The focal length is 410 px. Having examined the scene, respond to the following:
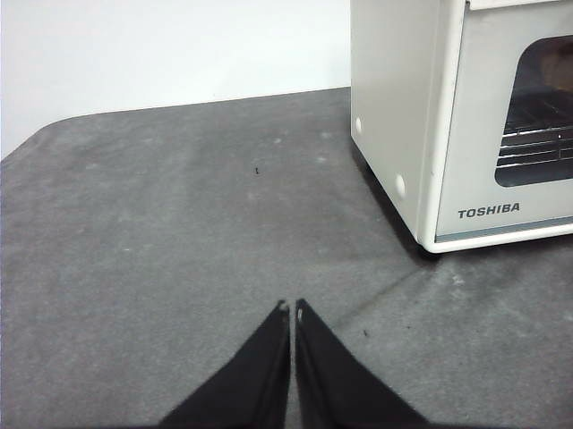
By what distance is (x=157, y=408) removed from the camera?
0.737 ft

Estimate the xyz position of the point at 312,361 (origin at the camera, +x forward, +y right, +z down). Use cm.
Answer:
(8.3, 0.4, 3.0)

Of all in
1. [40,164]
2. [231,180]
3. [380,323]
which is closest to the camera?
[380,323]

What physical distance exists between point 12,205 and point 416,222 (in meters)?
0.420

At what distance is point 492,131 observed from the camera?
0.232 m

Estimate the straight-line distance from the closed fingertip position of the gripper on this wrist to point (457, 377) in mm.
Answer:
145

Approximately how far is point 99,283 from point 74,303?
0.023 m

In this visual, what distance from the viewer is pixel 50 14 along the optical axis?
1.962 feet

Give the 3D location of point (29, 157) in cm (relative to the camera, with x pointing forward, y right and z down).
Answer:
(54.9, -35.5, -7.7)

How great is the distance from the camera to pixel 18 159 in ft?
1.802

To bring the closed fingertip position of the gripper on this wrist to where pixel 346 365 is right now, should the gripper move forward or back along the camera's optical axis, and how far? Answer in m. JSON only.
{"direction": "back", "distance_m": 0.052}

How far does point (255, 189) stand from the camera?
42.6cm

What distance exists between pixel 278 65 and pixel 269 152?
0.237 metres

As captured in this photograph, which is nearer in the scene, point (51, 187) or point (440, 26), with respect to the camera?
point (440, 26)

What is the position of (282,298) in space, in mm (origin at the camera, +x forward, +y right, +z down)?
(287, -8, 60)

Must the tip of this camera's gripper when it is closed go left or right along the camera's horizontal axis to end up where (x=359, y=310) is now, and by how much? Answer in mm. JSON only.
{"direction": "right", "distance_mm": 44}

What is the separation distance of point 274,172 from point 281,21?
30.9cm

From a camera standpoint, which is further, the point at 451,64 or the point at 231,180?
the point at 231,180

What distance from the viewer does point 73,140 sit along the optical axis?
0.589m

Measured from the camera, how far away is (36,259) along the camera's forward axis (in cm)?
35.2

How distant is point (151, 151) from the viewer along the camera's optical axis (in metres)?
0.533

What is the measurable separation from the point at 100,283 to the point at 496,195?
0.292m

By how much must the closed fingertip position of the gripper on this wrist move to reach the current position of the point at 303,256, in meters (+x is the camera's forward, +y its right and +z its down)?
(0.193, 0.009, 0.007)

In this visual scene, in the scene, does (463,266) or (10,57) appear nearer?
(463,266)

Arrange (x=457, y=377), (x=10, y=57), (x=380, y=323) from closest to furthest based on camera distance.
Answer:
(x=457, y=377)
(x=380, y=323)
(x=10, y=57)

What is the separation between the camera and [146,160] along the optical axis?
51.2 centimetres

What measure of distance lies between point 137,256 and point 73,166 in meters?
0.243
